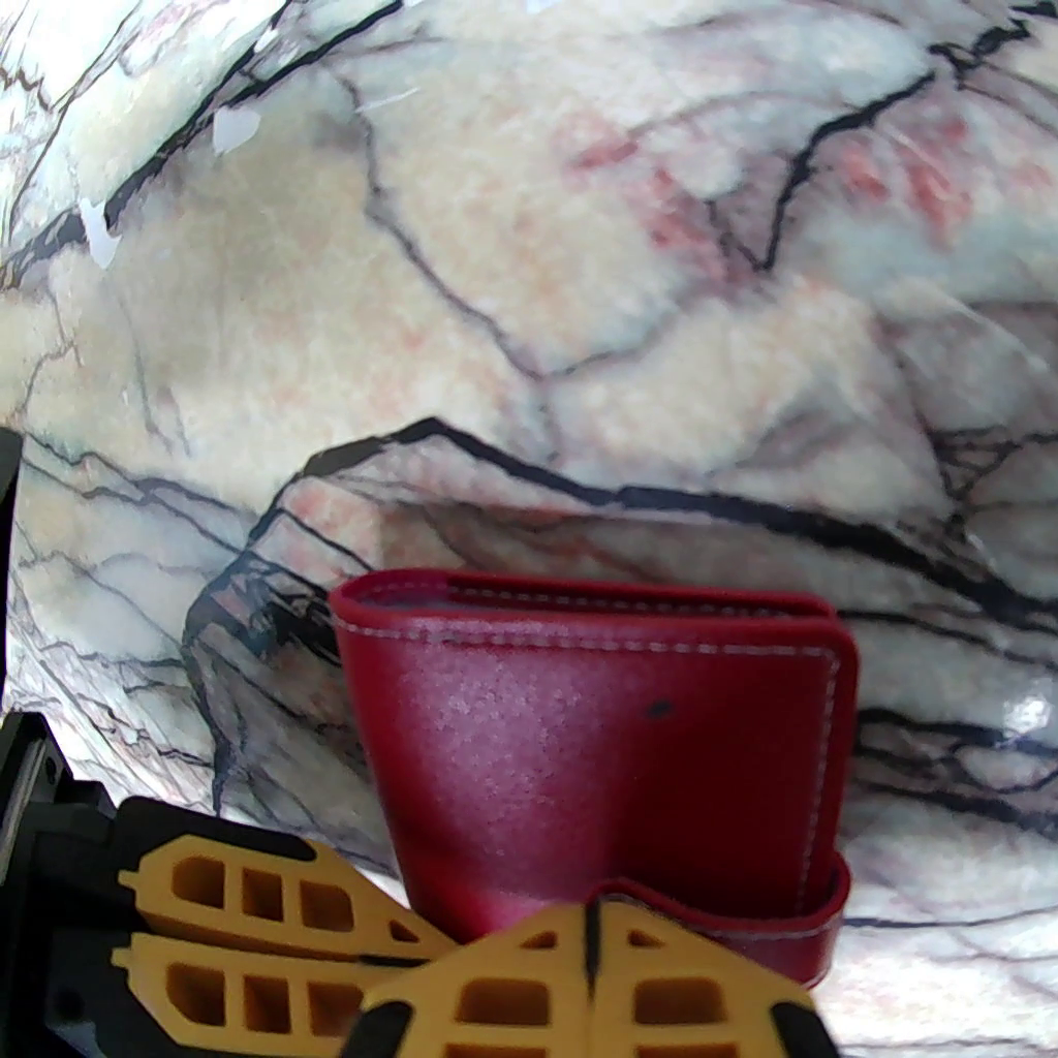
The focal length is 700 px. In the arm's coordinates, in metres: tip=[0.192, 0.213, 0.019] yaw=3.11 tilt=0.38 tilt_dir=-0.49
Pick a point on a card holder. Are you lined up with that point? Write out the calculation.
Card holder: at (611, 745)
Where the gripper would land: (617, 870)
Error right in the image ≈ -0.002 m
Error up in the image ≈ 0.022 m
Image right, in the arm's axes = (cos(yaw), sin(yaw)) = (cos(3.11), sin(3.11)) = (-1.000, 0.032)
Image up, in the arm's axes = (-sin(yaw), cos(yaw)) = (-0.032, -1.000)
Move = error right · image right + error up · image up = -0.002 · (-1.000, 0.032) + 0.022 · (-0.032, -1.000) = (0.001, -0.022) m
Target = tip + move = (0.192, 0.213) + (0.001, -0.022) = (0.193, 0.191) m
Distance to move = √(0.001² + (-0.022)²) = 0.022 m
Lined up (within 0.02 m)? 0.022 ≥ 0.02, so no
